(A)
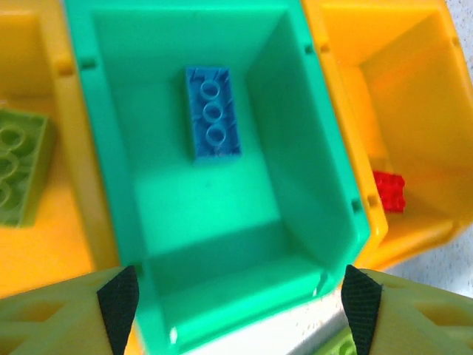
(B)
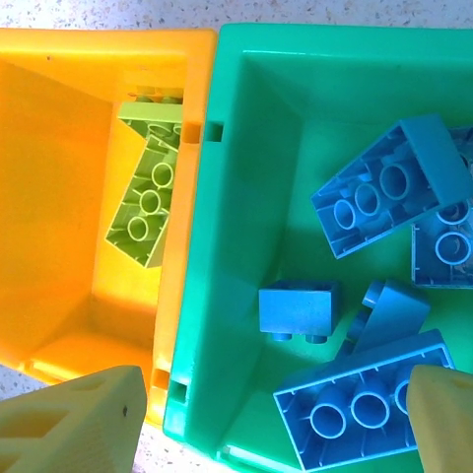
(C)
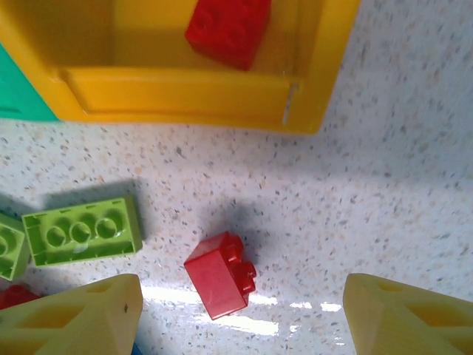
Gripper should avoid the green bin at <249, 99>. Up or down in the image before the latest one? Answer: down
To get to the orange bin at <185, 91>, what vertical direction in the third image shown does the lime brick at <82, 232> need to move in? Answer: up
